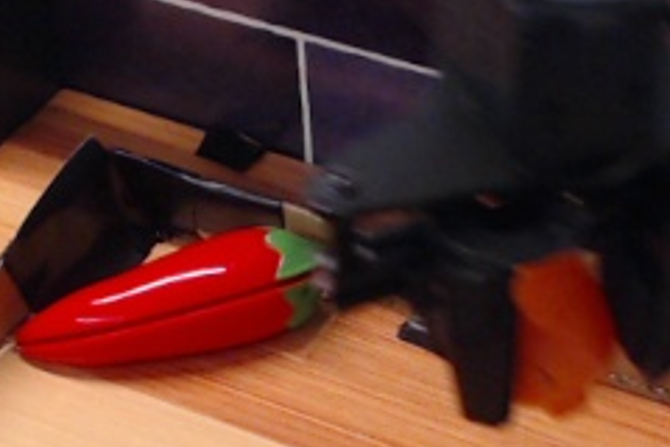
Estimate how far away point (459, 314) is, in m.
0.326
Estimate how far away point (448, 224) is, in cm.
32.0
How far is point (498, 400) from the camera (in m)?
0.350
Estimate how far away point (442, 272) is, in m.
0.318
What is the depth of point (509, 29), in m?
0.294
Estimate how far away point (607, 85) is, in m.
0.302
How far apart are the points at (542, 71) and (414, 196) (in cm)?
3.3
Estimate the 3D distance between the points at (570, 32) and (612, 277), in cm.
9.0
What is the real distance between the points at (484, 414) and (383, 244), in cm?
4.6
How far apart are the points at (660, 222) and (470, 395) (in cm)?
5.1
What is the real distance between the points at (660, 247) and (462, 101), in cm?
5.0
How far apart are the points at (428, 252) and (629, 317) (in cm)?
6.5
